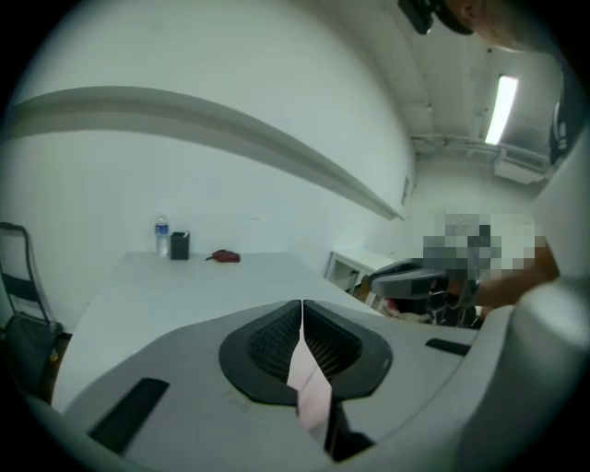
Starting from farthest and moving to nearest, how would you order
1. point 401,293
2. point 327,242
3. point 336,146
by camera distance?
point 327,242, point 336,146, point 401,293

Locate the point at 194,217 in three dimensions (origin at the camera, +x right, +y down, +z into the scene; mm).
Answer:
(-537, -92, 618)

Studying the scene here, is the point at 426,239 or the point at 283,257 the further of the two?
the point at 426,239

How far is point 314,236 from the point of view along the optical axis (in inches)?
46.58

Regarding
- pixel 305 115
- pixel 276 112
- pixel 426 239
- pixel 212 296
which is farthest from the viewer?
pixel 426 239

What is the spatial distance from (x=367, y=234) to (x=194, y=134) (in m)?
2.01

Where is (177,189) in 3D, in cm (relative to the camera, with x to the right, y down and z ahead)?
(-58.2, -22.0, 52.9)

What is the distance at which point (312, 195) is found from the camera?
103.1 centimetres

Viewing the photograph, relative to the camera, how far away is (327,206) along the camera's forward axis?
1163mm

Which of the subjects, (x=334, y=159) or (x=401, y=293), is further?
(x=334, y=159)

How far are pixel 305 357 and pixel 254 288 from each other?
0.34 metres

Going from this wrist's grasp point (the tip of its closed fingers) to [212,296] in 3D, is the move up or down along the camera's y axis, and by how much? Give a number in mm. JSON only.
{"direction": "down", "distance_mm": 163}

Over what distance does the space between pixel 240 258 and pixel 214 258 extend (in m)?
0.14

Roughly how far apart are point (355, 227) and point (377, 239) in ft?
2.75

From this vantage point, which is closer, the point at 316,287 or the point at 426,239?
the point at 316,287

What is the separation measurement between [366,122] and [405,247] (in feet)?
8.81

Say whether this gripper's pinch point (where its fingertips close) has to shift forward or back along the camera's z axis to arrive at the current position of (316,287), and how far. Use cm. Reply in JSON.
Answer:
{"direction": "forward", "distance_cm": 54.8}

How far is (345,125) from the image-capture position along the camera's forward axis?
838 millimetres

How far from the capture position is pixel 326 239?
129.1cm

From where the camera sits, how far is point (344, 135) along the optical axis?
86.0 centimetres

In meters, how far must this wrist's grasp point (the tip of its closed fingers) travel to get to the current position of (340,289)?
0.64

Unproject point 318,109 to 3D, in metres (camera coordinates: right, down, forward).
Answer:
(0.126, -0.773, 0.676)

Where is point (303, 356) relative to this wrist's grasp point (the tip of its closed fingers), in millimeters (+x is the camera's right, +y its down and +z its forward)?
(6, 244, 165)

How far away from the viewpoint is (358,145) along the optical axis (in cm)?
97.7

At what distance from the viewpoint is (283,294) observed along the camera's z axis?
21.46 inches

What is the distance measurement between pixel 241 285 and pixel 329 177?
99.9 centimetres

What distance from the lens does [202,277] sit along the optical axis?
1.653 ft
